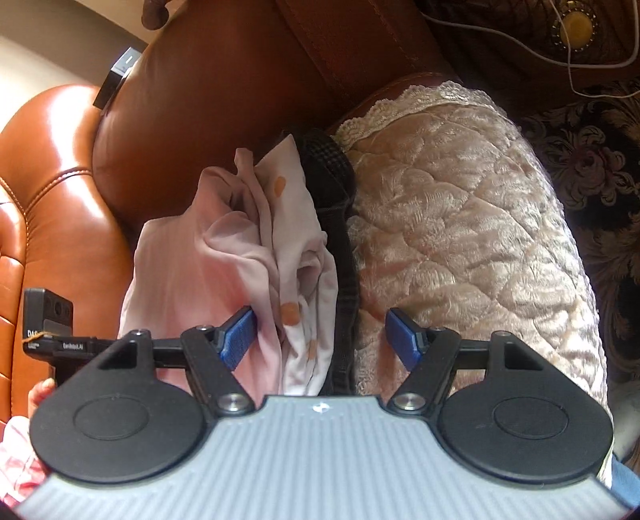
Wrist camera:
farther item, point <376, 31> vs point <528, 170>	point <376, 31>
depth reading for point <574, 257>	12.6 cm
point <367, 347> distance from lens	16.0 cm
range to point <513, 295>	12.0 cm
lens-to-point <505, 148> distance	14.9 cm
Euclidean point <513, 295>–point <376, 31>	25.1 cm
estimated 3D distance, point <367, 347> to point <505, 148>	14.6 cm
